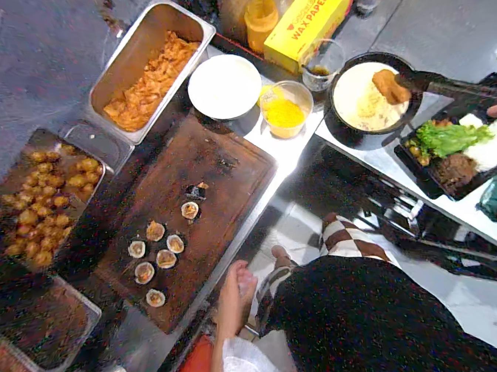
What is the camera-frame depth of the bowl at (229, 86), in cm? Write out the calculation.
Edge pixels: (188, 86), (262, 86)
True size across the view ~ 18.5 cm
Size in pixels = 262 - 188 = 74 px
Focal length ~ 220 px
Depth = focal length * true size / size in pixels = 220 * 18.5 / 74 = 55.0 cm
